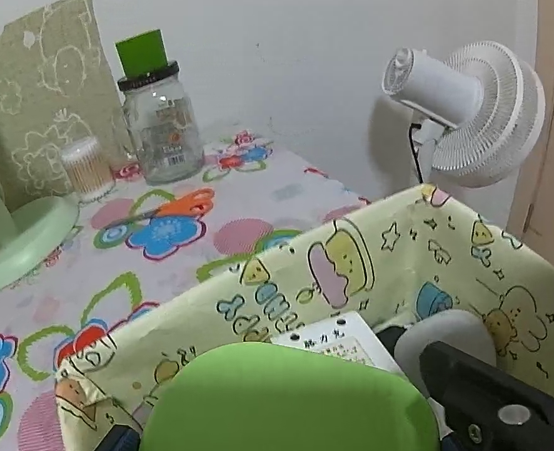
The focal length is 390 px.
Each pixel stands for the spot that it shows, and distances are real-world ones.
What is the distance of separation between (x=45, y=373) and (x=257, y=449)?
0.791 ft

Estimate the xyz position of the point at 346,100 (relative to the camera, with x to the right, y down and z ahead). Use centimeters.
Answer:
(12.9, -24.6, 71.1)

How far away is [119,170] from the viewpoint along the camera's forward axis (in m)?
0.546

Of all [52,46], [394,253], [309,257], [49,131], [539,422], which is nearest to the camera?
[539,422]

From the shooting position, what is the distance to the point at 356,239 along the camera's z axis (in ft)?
0.569

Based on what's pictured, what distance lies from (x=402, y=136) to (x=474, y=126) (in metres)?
0.245

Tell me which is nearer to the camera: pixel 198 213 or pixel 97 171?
pixel 198 213

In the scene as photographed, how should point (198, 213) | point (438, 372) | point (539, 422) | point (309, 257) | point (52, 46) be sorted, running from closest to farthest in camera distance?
1. point (539, 422)
2. point (438, 372)
3. point (309, 257)
4. point (198, 213)
5. point (52, 46)

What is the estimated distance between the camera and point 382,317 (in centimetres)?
20.7

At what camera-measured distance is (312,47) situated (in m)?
0.627

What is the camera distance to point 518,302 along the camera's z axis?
5.79 inches

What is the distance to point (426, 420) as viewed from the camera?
0.096 meters

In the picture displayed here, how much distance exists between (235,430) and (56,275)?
335 millimetres

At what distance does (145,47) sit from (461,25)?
716mm

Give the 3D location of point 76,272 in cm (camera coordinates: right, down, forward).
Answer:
(-20.1, 3.7, 34.9)

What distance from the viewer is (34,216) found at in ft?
1.413

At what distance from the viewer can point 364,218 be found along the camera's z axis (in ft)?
0.573

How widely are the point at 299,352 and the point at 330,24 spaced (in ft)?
2.129

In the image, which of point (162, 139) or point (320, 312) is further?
point (162, 139)

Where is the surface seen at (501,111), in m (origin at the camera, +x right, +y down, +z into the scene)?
(0.350, -0.205, 0.530)

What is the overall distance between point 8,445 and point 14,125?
1.420ft

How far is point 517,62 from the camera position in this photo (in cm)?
51.1

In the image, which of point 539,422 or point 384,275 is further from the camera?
point 384,275
